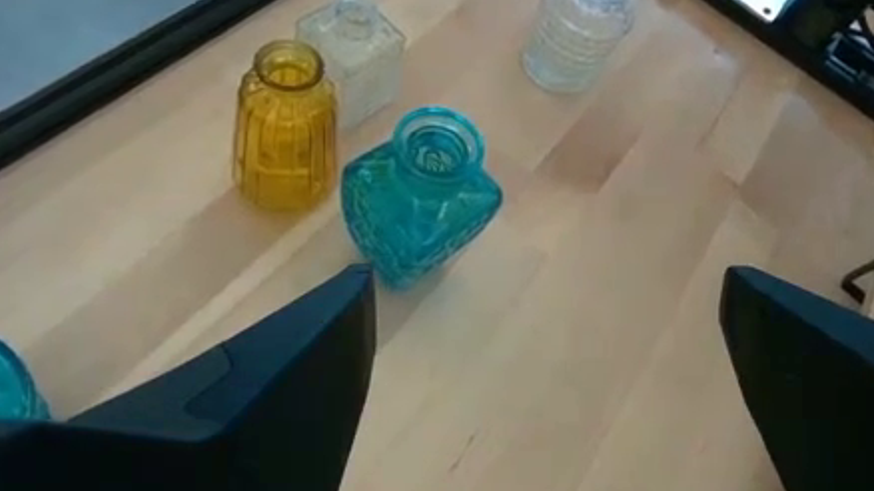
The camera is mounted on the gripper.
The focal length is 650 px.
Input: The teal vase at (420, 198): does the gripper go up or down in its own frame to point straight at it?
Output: down
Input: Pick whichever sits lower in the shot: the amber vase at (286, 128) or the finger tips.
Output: the finger tips
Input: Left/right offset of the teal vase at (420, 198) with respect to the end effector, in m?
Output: 0.046 left
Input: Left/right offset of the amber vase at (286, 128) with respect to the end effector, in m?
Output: 0.123 left
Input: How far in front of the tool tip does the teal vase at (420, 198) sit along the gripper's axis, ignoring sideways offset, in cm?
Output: 21.5
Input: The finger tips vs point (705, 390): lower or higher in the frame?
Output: higher
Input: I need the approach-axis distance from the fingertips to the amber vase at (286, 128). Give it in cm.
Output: 24.9
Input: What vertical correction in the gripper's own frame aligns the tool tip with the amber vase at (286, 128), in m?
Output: 0.041 down
